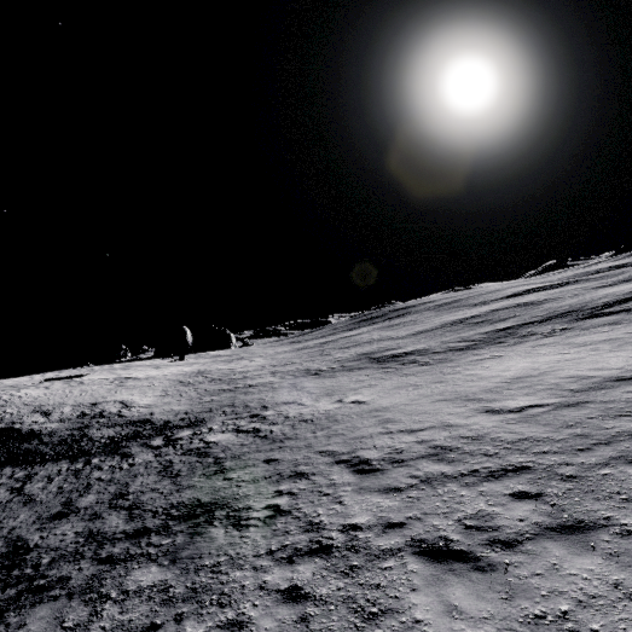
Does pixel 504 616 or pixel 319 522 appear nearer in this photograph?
pixel 504 616

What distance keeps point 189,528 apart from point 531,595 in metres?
7.72

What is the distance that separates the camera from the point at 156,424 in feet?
79.1

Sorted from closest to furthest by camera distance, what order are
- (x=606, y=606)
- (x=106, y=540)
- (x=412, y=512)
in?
(x=606, y=606) < (x=412, y=512) < (x=106, y=540)

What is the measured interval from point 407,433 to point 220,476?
616cm

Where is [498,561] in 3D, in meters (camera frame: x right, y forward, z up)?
(2.49, 5.04, -3.36)

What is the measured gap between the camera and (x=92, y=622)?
6.66 m

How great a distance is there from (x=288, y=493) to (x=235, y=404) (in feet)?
52.0

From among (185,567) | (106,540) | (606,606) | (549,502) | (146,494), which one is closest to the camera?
(606,606)

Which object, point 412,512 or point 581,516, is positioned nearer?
point 581,516

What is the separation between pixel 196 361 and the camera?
7238cm

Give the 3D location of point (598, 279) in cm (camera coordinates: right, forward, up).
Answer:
(3761, 4950, 460)

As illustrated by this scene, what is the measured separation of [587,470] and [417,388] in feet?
35.4

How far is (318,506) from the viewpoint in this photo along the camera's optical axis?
8.33m

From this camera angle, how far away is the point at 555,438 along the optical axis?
8.27 metres

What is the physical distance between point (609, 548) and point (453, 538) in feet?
6.70

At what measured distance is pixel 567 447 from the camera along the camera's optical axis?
25.1ft

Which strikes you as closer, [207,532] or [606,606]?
[606,606]

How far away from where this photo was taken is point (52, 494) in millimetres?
15848

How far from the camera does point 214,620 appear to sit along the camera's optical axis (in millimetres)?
5695

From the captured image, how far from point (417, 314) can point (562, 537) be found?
70.5 metres

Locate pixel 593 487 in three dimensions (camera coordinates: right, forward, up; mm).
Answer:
(4565, 6025, -2838)

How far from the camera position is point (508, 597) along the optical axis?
14.4 feet
